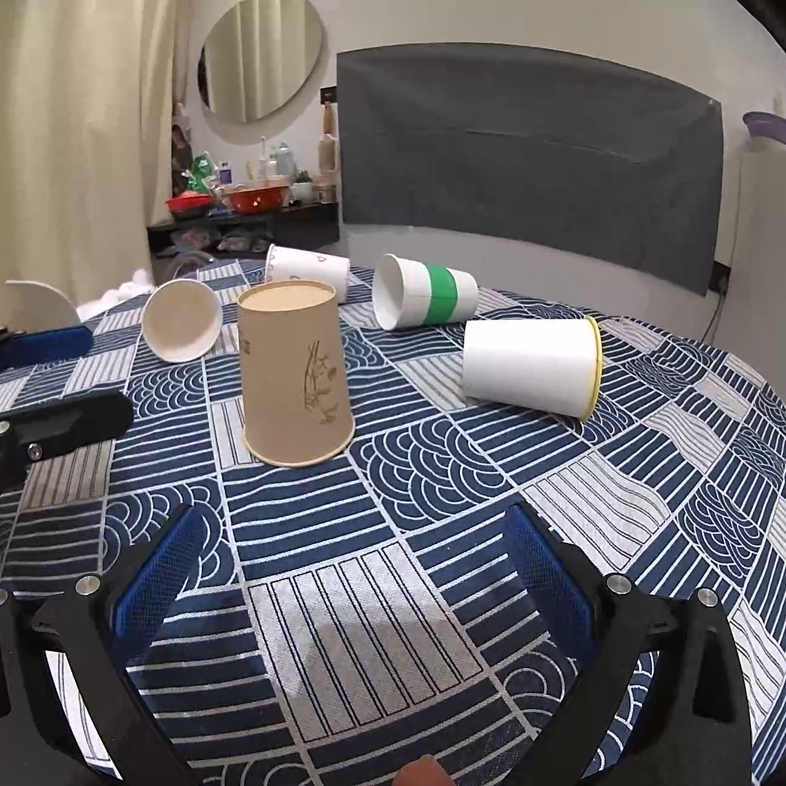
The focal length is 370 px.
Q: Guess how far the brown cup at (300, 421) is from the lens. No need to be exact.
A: 19cm
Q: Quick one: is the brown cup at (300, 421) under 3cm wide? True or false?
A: false
